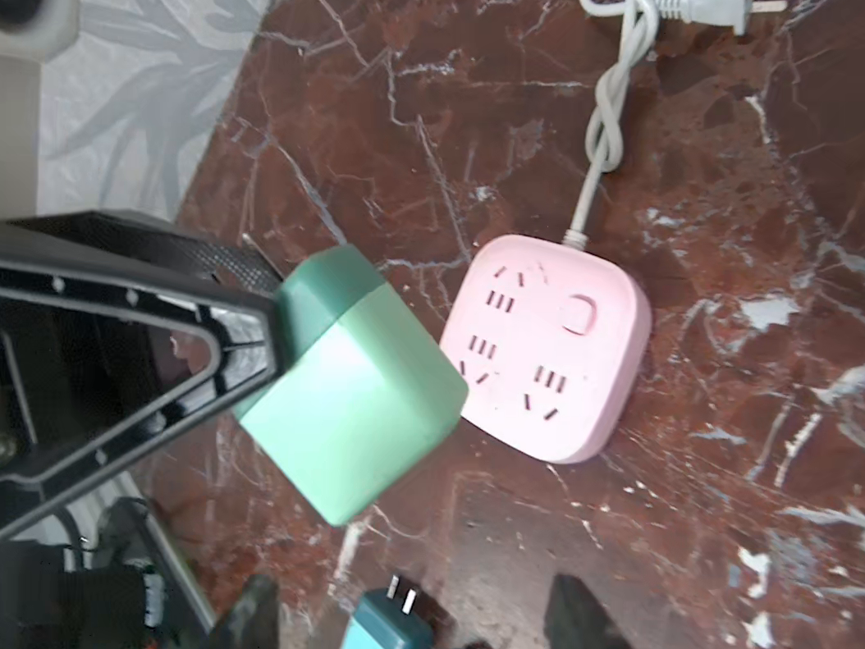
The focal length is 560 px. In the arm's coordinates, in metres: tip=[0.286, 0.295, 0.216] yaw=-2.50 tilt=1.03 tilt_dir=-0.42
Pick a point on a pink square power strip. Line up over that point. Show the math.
Pink square power strip: at (549, 322)
Going straight down, the gripper lands at: (689, 548)
Error right in the image ≈ -0.041 m
Error up in the image ≈ 0.098 m
Image right, in the arm's axes = (cos(yaw), sin(yaw)) = (cos(-2.50), sin(-2.50)) = (-0.801, -0.598)
Image up, in the arm's axes = (-sin(yaw), cos(yaw)) = (0.598, -0.801)
Move = error right · image right + error up · image up = -0.041 · (-0.801, -0.598) + 0.098 · (0.598, -0.801) = (0.091, -0.054) m
New position = tip + move = (0.286, 0.295) + (0.091, -0.054) = (0.377, 0.241) m
Distance to move = √(0.091² + (-0.054)²) = 0.106 m
Lined up before moving (within 0.02 m)? 0.106 ≥ 0.02, so no
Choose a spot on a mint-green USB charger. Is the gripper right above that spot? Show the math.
Mint-green USB charger: at (363, 407)
Going straight down, the gripper lands at: (689, 548)
Error right in the image ≈ -0.012 m
Error up in the image ≈ 0.031 m
Image right, in the arm's axes = (cos(yaw), sin(yaw)) = (cos(-2.50), sin(-2.50)) = (-0.801, -0.598)
Image up, in the arm's axes = (-sin(yaw), cos(yaw)) = (0.598, -0.801)
Move = error right · image right + error up · image up = -0.012 · (-0.801, -0.598) + 0.031 · (0.598, -0.801) = (0.028, -0.018) m
New position = tip + move = (0.286, 0.295) + (0.028, -0.018) = (0.314, 0.277) m
Distance to move = √(0.028² + (-0.018)²) = 0.033 m
Lined up (within 0.02 m)? 0.033 ≥ 0.02, so no
